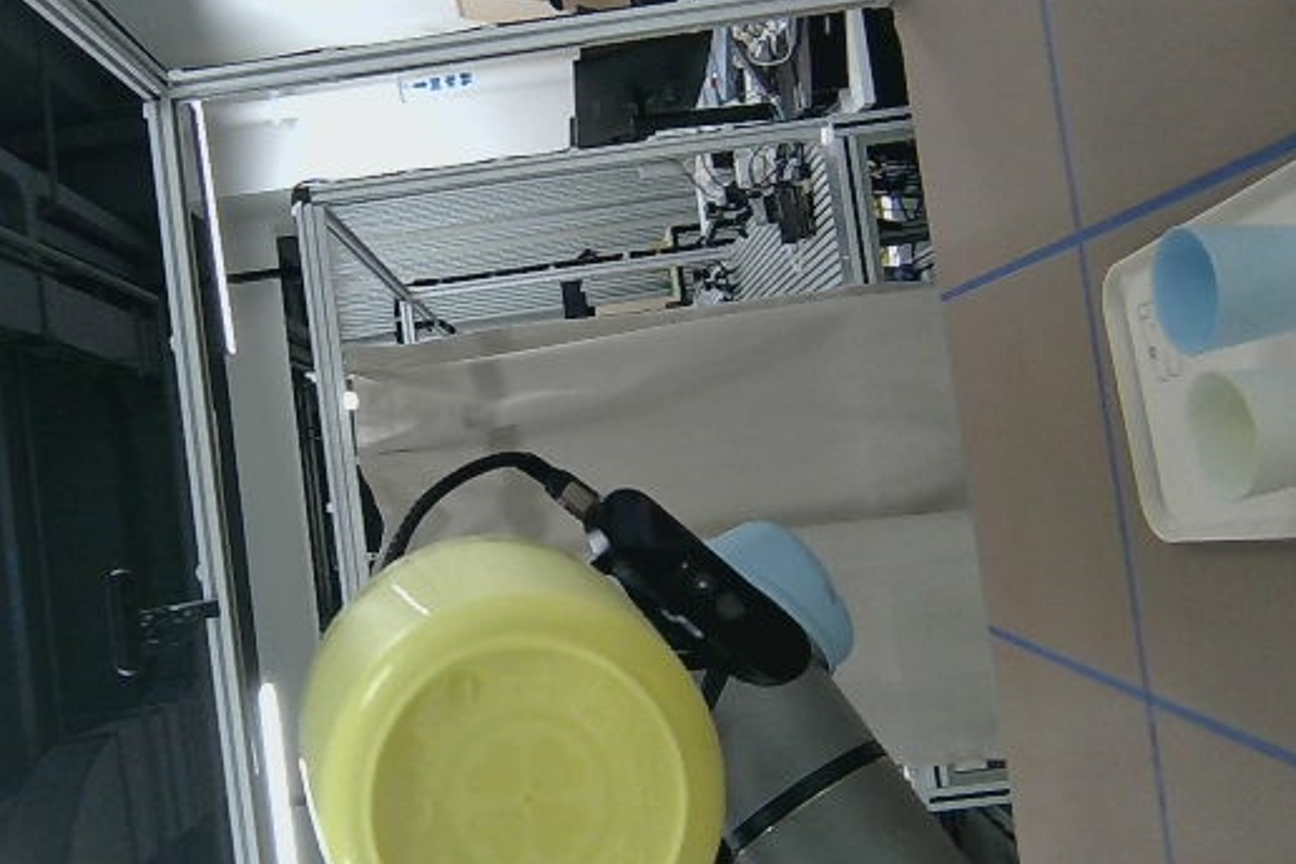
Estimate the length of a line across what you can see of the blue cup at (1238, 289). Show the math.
Actual span ≈ 6.7 cm
Edge pixels: (1238, 224), (1238, 342)
Span in pixels = 342 - 224 = 118 px
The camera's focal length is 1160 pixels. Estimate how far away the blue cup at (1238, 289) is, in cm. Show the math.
Distance from the camera = focal length · actual span / span in pixels = 1160 · 6.7 / 118 = 65.9 cm
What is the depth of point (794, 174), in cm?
223.4
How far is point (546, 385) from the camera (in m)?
2.005
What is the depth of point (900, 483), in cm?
196.5
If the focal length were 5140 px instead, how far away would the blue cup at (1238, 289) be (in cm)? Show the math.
Distance from the camera = focal length · actual span / span in pixels = 5140 · 6.7 / 118 = 291.8 cm
